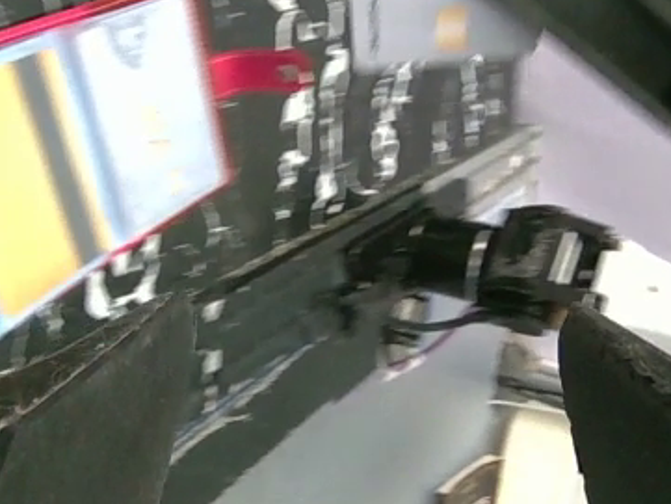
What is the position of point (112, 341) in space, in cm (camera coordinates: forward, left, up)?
(11.5, 3.4, -1.4)

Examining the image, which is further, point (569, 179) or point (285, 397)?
point (569, 179)

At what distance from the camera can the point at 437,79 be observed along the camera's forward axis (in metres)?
0.56

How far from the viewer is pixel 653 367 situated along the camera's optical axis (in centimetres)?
9.9

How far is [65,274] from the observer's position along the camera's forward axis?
293 mm

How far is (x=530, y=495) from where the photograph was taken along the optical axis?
87.0 centimetres

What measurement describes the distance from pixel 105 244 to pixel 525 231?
0.30 metres

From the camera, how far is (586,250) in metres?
0.49

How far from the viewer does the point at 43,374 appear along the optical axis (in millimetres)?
102

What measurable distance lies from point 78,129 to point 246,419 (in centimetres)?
21.2

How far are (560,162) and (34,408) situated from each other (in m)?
0.77

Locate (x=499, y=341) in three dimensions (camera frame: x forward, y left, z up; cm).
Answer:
(83.3, -18.8, -10.2)

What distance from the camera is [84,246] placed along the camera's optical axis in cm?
29.8

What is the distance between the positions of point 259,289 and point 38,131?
0.587 ft

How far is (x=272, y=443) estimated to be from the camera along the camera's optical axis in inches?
18.27

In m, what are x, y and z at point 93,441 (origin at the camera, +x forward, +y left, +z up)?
(0.103, 0.033, -0.026)

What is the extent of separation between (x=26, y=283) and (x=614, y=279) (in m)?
0.36

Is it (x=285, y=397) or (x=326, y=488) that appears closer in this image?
(x=285, y=397)

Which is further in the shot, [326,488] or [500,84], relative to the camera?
[500,84]

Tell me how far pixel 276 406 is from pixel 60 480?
0.37m

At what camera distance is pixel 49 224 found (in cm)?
28.1

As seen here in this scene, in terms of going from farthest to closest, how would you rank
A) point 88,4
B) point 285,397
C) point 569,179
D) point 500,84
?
point 569,179 > point 500,84 > point 285,397 > point 88,4

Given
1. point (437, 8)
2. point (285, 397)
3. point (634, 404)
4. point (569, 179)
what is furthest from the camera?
point (569, 179)
